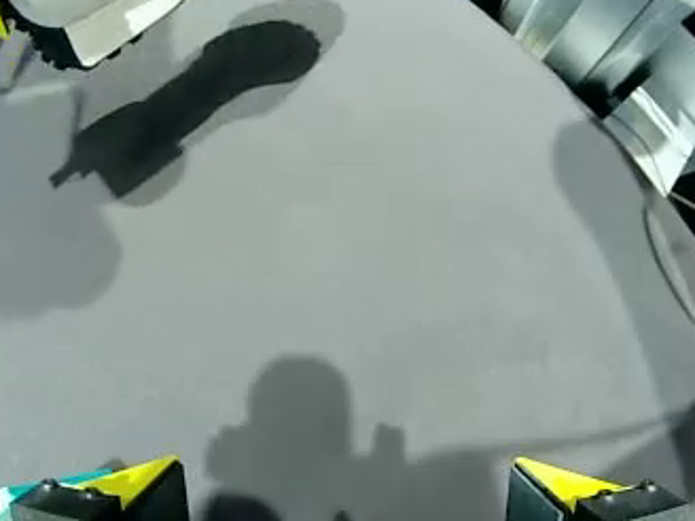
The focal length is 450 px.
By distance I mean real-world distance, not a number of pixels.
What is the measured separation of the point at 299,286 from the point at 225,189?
10.3cm

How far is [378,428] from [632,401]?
25.2 cm

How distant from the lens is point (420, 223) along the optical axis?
14.70 inches

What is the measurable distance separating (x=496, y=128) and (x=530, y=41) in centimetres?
47.6

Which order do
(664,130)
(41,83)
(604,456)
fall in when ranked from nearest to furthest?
(604,456), (41,83), (664,130)

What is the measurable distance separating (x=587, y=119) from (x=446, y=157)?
0.221m

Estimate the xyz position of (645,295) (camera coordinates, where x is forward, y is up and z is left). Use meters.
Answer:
(0.392, -0.029, -0.308)

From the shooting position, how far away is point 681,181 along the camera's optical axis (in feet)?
4.533

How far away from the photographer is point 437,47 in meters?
0.462

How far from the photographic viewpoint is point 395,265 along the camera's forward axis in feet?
1.168

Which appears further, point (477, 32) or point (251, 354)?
point (477, 32)

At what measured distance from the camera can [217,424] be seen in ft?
0.950

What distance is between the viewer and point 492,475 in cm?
30.6

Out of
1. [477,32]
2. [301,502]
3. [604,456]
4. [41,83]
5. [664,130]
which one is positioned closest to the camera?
[301,502]

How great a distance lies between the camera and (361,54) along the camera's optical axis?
0.438 metres

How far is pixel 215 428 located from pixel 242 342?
0.066 metres

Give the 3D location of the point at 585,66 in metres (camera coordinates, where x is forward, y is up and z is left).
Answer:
(0.741, 0.398, -0.461)

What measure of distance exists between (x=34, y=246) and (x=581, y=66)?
3.019 ft

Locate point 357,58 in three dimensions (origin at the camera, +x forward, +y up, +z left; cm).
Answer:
(43.4, 21.1, -0.8)

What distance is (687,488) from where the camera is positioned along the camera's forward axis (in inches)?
12.70

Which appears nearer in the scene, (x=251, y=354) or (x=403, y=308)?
(x=251, y=354)

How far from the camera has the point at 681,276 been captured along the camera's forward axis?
0.412 meters
